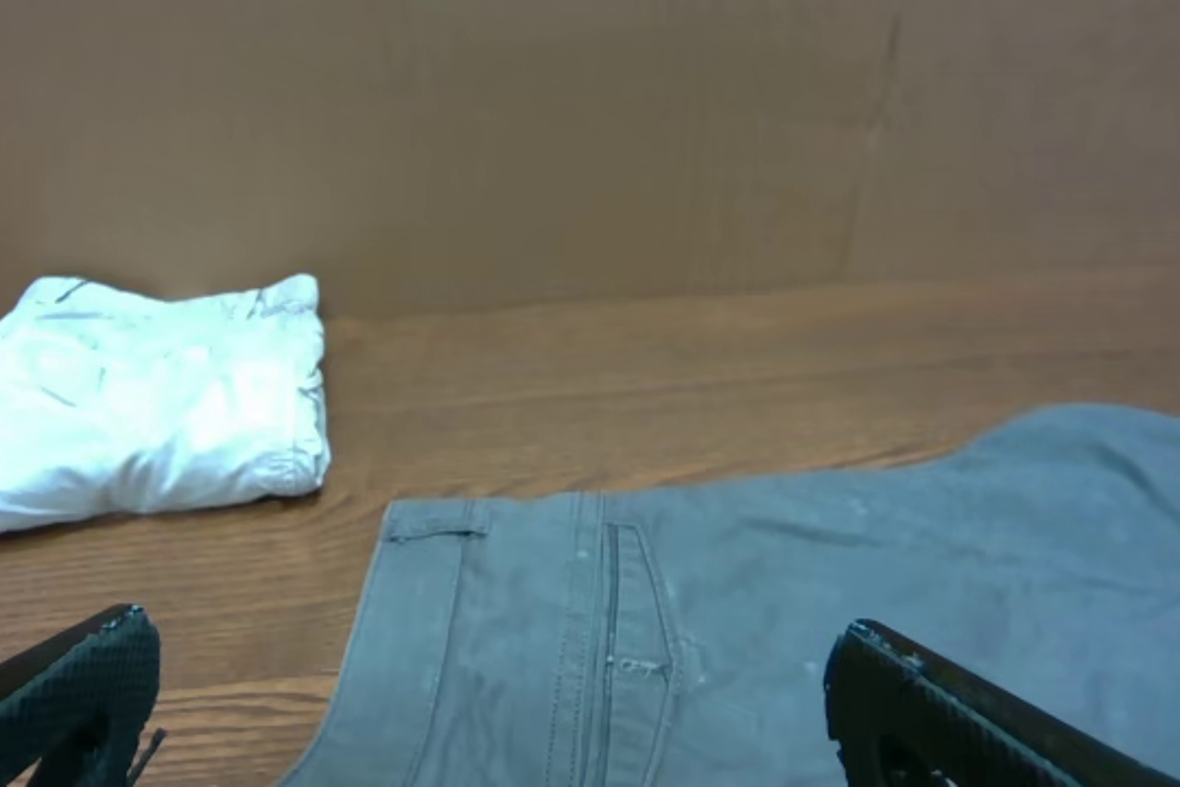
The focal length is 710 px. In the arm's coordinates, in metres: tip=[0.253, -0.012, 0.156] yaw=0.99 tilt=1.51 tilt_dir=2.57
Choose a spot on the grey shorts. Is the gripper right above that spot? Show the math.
Grey shorts: pixel (595, 632)
Going straight down, the gripper lands: below the picture
Error right in the picture ≈ 0.037 m
Error up in the picture ≈ 0.153 m
Picture right, in the arm's axes = (cos(yaw), sin(yaw)) = (cos(0.99), sin(0.99)) = (0.549, 0.836)
Picture up, in the arm's axes = (-sin(yaw), cos(yaw)) = (-0.836, 0.549)
Move = error right × picture right + error up × picture up = 0.037 × (0.549, 0.836) + 0.153 × (-0.836, 0.549) = (-0.108, 0.115) m
New position = tip + move = (0.253, -0.012) + (-0.108, 0.115) = (0.145, 0.103) m
Length of the move = √((-0.108)² + 0.115²) = 0.158 m
Lined up (within 0.02 m)? 0.158 ≥ 0.02, so no
